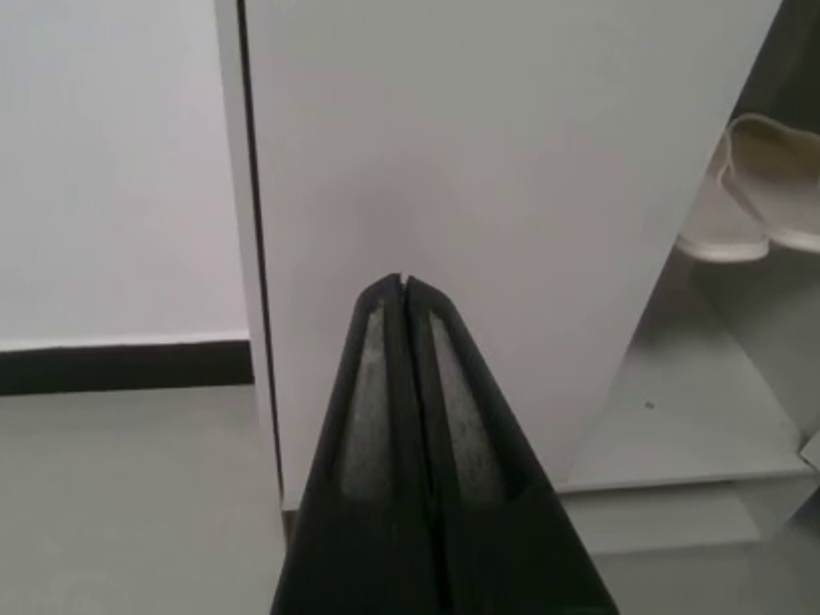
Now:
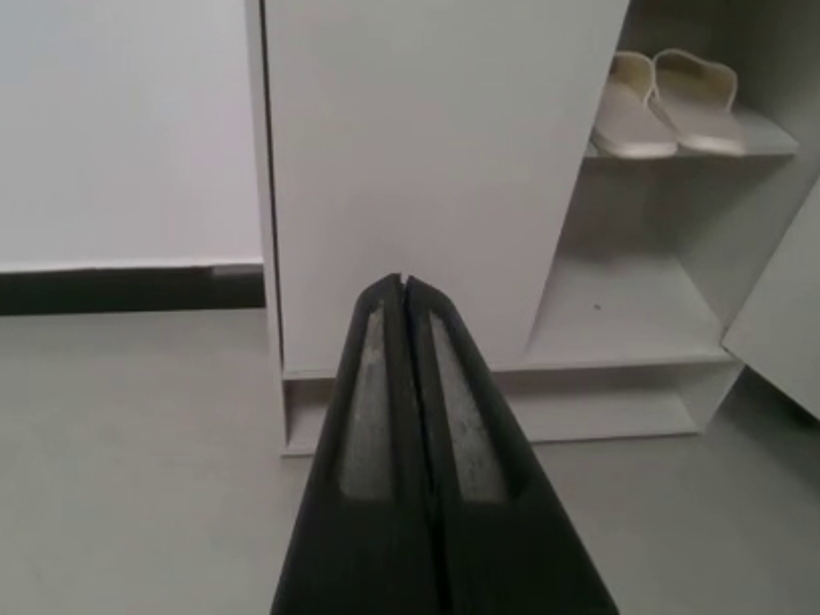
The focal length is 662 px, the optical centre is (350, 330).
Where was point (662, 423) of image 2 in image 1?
[721, 531]
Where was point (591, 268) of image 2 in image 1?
[639, 353]
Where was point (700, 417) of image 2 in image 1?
[767, 526]
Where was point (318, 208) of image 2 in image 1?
[321, 341]
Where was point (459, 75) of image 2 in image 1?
[507, 187]
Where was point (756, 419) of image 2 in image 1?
out of view
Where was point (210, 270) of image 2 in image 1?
[197, 347]
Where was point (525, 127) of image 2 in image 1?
[589, 244]
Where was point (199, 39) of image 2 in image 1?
[178, 97]
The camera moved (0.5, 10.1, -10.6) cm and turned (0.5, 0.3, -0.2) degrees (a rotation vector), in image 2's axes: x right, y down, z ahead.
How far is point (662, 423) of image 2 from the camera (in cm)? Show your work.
Same point in image 1: (721, 531)
Lens distortion: small
Corrected for the turn = (721, 531) rotated by (-0.5, -0.3, 0.2) degrees = (717, 538)
Shift in y = 538 − 423 = 115 px
Pixels from centre = 538 − 330 = 208 px
Depth = (focal length × move down − pixels from centre × move ahead) / shift = (662 × 10.1 − 208 × (-10.6)) / 115 = (6686.2 − (-2204.8)) / 115 = 8891 / 115 = 77.3 cm
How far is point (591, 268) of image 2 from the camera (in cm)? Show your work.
Same point in image 1: (639, 353)
Lens distortion: small
Corrected for the turn = (639, 353) rotated by (-0.5, -0.3, 0.2) degrees = (635, 360)
Shift in y = 360 − 268 = 92 px
Pixels from centre = 360 − 330 = 30 px
Depth = (focal length × move down − pixels from centre × move ahead) / shift = (662 × 10.1 − 30 × (-10.6)) / 92 = (6686.2 − (-318)) / 92 = 7004.2 / 92 = 76.1 cm
